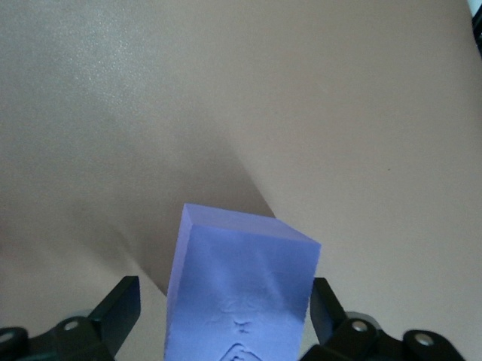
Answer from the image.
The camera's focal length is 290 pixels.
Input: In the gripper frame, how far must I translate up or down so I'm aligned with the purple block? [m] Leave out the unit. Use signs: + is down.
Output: -0.030
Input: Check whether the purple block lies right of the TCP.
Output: Yes
